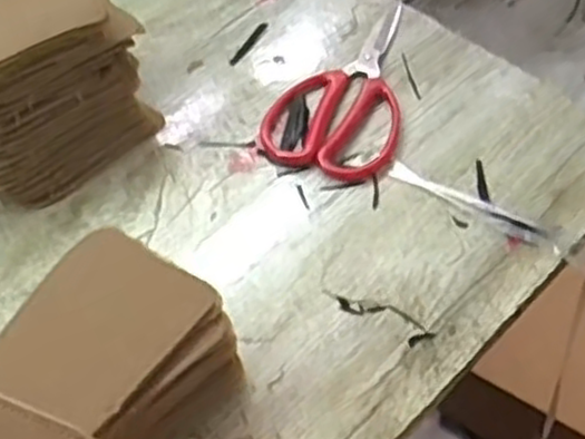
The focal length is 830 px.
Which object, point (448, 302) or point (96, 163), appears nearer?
point (448, 302)

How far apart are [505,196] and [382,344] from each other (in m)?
0.14

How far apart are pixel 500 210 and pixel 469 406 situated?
0.51 m

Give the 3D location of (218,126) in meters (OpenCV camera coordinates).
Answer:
(-0.056, -0.071, 0.633)

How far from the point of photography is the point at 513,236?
1.780 ft

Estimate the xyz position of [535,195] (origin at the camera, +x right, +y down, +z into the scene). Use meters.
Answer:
(0.168, -0.017, 0.567)

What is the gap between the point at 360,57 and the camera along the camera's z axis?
2.177ft

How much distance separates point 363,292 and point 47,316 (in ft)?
0.64

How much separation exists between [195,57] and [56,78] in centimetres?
15.1

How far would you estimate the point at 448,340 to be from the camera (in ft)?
1.66

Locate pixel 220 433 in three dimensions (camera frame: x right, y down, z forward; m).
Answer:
(-0.041, 0.122, 0.482)

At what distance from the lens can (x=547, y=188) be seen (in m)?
0.57

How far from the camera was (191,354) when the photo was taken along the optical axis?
0.45 meters

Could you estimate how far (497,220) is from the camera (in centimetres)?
55.4

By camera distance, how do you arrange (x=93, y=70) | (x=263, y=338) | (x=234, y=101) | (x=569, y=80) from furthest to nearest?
1. (x=569, y=80)
2. (x=234, y=101)
3. (x=93, y=70)
4. (x=263, y=338)

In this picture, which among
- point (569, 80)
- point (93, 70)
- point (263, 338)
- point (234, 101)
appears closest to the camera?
point (263, 338)

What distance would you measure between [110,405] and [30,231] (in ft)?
0.65

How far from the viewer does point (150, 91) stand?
65.8cm

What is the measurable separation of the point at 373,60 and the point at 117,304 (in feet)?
1.00

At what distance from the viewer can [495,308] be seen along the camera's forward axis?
1.697ft

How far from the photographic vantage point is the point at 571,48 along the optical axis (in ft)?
4.77

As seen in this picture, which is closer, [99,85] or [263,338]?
[263,338]
